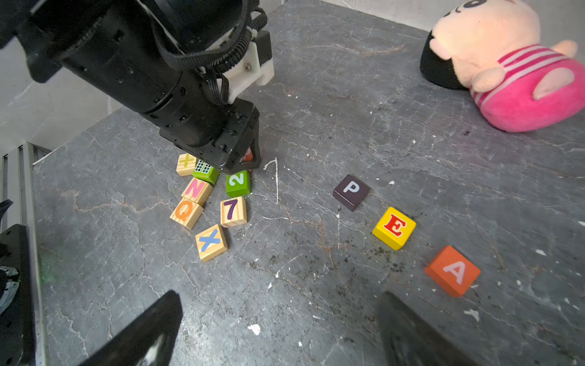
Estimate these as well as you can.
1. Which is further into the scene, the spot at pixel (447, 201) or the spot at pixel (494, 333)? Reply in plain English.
In this photo, of the spot at pixel (447, 201) and the spot at pixel (494, 333), the more distant one is the spot at pixel (447, 201).
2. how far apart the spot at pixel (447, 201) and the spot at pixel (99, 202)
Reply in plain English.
Measured point to point, the spot at pixel (447, 201) and the spot at pixel (99, 202) are 47 centimeters apart.
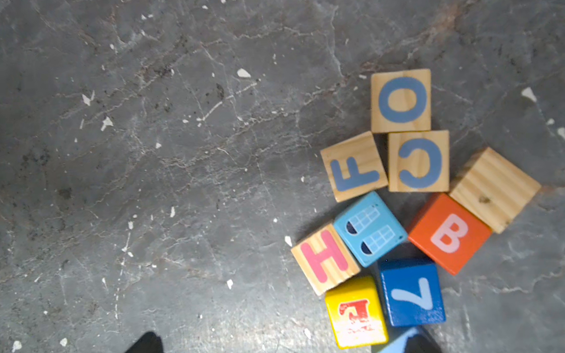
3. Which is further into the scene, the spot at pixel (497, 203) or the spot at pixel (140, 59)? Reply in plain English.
In this photo, of the spot at pixel (497, 203) and the spot at pixel (140, 59), the more distant one is the spot at pixel (140, 59).
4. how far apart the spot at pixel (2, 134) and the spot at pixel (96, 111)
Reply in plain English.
Measured point to point, the spot at pixel (2, 134) and the spot at pixel (96, 111) are 10 centimeters apart.
